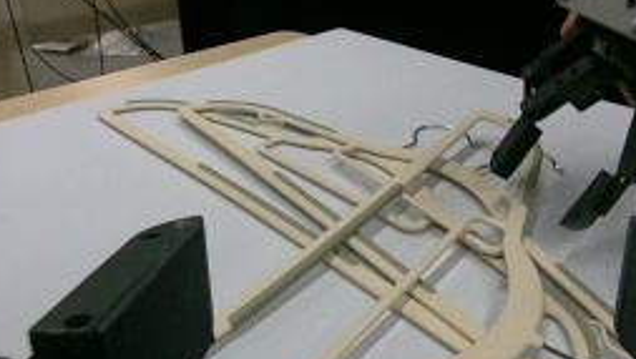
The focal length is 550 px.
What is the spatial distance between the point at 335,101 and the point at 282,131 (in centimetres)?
8.5

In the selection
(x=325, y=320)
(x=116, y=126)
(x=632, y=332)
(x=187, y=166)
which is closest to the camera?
(x=632, y=332)

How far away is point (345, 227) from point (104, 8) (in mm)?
1841

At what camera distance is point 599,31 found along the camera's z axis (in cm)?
30.1

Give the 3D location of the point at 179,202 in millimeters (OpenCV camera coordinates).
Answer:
(-88, 15, 360)

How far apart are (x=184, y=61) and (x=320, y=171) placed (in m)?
0.336

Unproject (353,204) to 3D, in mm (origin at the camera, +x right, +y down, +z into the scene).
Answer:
(24, 17, 364)

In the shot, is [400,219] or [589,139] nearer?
[400,219]

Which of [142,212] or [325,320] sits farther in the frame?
[142,212]

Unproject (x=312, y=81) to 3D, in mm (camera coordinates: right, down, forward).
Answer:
(-4, -98, 559)

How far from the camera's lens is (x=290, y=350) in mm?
254

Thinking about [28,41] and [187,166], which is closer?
[187,166]

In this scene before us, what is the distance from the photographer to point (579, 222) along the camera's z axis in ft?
0.989

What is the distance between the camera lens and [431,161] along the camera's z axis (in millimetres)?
399

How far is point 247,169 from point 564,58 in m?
0.225

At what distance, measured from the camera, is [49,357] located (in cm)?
6.6

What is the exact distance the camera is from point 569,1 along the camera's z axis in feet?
0.940

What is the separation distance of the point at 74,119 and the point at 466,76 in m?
0.391

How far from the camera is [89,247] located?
0.318 meters

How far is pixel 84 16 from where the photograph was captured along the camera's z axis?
187.4 centimetres

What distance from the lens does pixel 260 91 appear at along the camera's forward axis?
1.740 ft

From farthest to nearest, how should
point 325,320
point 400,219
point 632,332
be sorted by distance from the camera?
point 400,219, point 325,320, point 632,332

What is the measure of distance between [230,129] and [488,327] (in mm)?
273
